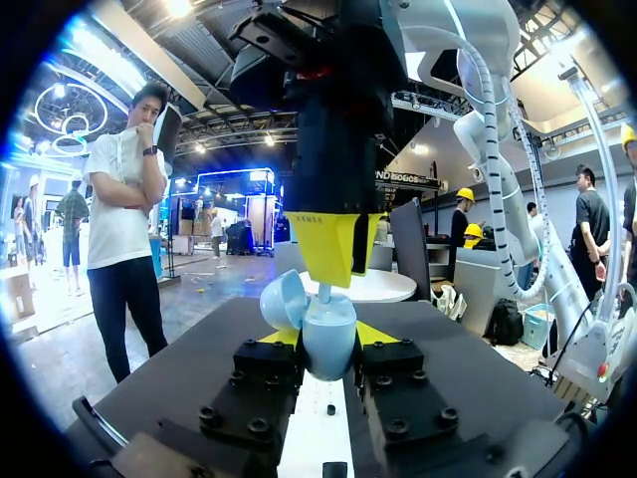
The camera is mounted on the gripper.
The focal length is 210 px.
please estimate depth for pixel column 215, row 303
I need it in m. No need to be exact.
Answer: Approximately 2.24 m
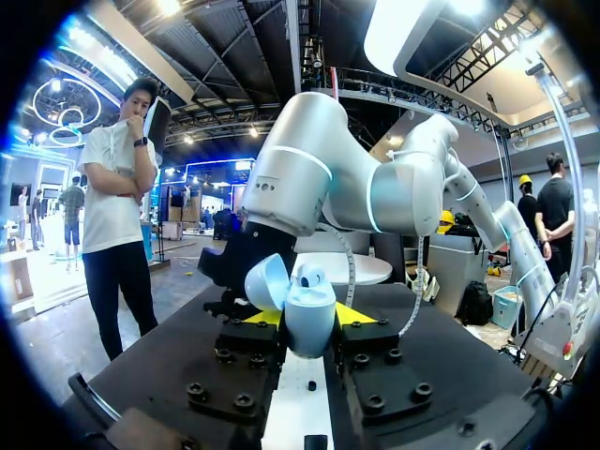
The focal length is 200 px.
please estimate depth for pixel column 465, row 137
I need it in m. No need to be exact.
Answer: Approximately 2.83 m
